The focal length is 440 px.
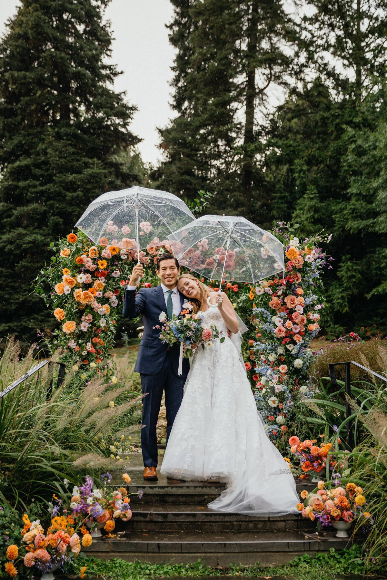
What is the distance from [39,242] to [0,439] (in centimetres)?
1166

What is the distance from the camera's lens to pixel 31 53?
629 inches

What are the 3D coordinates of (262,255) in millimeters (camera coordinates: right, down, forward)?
(735, -365, 4625)

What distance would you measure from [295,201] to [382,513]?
14.5m

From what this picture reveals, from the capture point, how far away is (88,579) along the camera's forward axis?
2992 millimetres

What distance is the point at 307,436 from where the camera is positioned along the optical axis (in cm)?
473

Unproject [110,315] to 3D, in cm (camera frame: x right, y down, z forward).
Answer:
(-115, 36, 605)

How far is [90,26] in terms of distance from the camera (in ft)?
55.4

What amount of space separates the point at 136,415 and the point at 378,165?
9589 mm

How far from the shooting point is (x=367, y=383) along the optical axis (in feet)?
15.0

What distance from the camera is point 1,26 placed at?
1606 cm

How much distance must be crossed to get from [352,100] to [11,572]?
51.7 ft

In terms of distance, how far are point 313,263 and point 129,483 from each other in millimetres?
3150

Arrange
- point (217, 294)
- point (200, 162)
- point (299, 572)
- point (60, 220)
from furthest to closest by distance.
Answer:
point (200, 162) > point (60, 220) > point (217, 294) > point (299, 572)

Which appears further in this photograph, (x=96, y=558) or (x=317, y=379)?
(x=317, y=379)

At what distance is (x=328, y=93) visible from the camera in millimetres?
15758

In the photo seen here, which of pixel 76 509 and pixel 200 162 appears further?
pixel 200 162

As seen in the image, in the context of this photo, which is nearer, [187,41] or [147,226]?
[147,226]

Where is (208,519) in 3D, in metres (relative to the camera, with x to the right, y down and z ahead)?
(0.13, 1.92, 3.65)

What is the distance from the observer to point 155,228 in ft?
16.7

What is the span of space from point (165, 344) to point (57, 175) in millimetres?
12148

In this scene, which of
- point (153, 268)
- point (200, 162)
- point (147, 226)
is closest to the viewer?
point (147, 226)

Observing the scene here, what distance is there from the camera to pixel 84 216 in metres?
4.89
